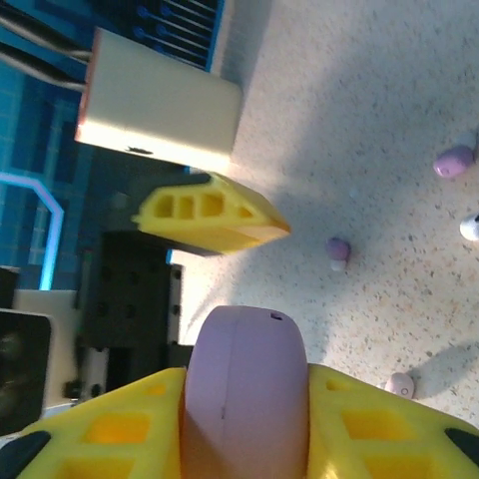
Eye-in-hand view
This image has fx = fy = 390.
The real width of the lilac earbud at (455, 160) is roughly 1.5cm.
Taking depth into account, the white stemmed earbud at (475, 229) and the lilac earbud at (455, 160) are 4.4cm apart.
